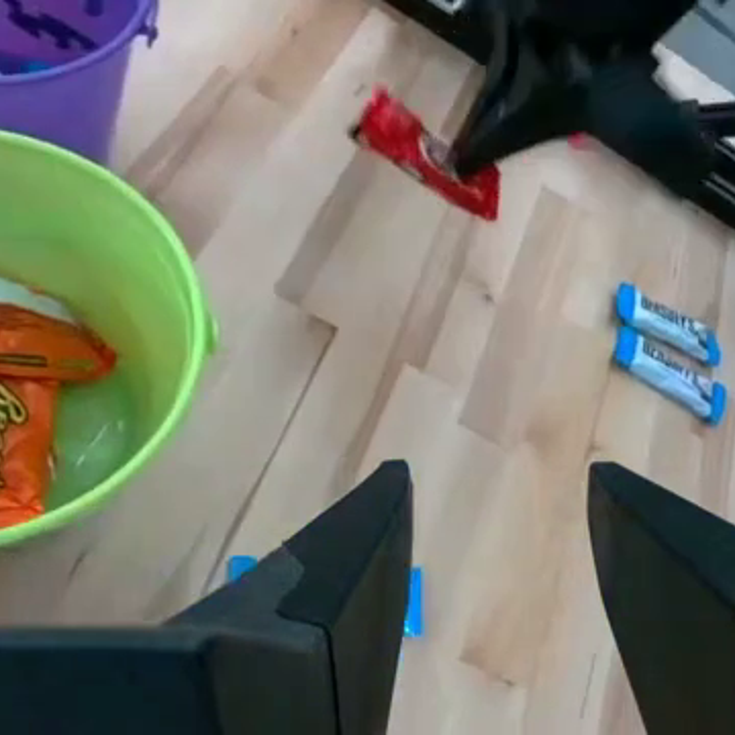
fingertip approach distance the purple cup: 297 mm
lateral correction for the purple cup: left
